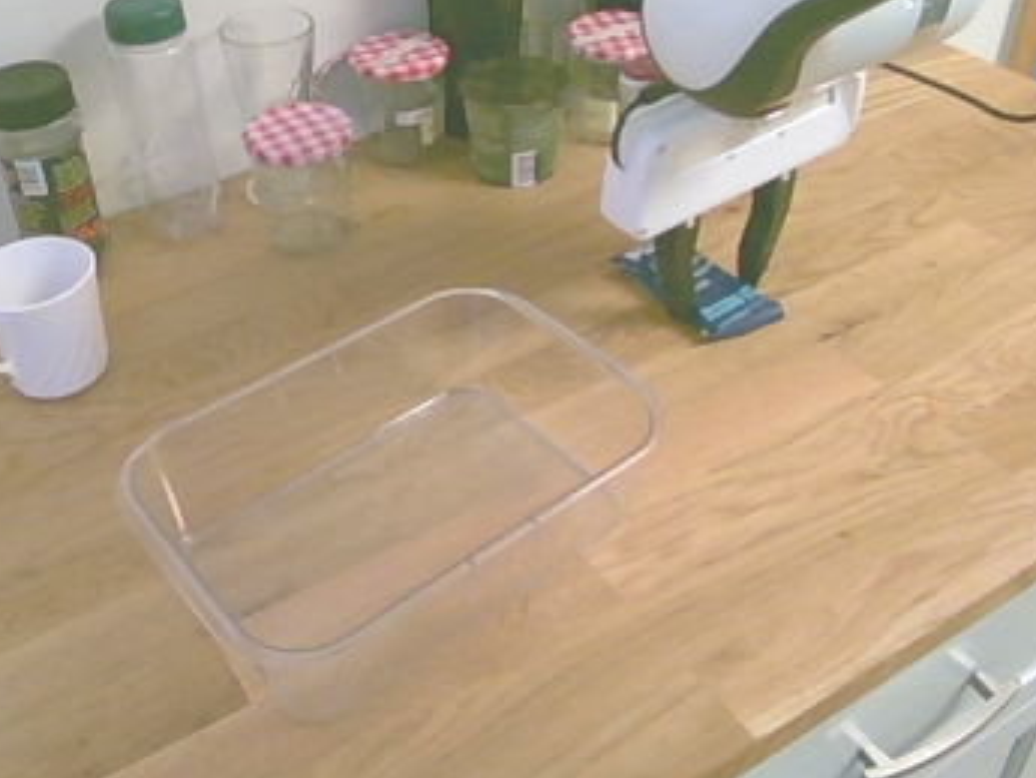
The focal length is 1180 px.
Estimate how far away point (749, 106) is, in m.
0.56
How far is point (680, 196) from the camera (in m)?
0.72
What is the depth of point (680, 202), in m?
0.72
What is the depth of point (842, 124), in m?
0.78
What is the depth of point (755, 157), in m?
0.74
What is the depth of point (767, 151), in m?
0.75
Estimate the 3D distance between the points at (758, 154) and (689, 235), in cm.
6.6
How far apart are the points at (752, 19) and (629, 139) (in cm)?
17.0
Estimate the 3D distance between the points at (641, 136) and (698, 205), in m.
0.07
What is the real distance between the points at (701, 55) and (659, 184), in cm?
16.0
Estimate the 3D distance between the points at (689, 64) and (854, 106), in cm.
26.7
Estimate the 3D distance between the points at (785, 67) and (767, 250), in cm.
30.5
